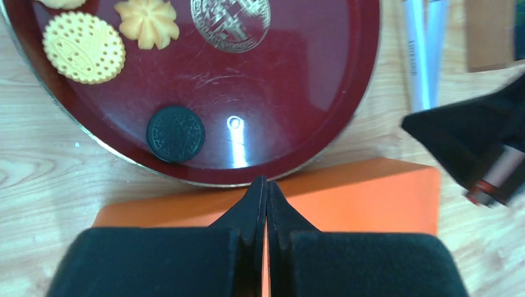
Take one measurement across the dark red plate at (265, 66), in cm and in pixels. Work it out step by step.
True span ≈ 26.3 cm
Edge pixels: (51, 93), (363, 93)
Apparent span = 363 − 51 = 312 px
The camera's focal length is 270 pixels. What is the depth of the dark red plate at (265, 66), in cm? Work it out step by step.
Depth = focal length × true span / apparent span = 270 × 26.3 / 312 = 22.8 cm
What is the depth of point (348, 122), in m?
0.27
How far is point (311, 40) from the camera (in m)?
0.27
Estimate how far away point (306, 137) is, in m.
0.28
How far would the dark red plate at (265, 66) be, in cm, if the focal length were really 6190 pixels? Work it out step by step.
Depth = focal length × true span / apparent span = 6190 × 26.3 / 312 = 521.8 cm
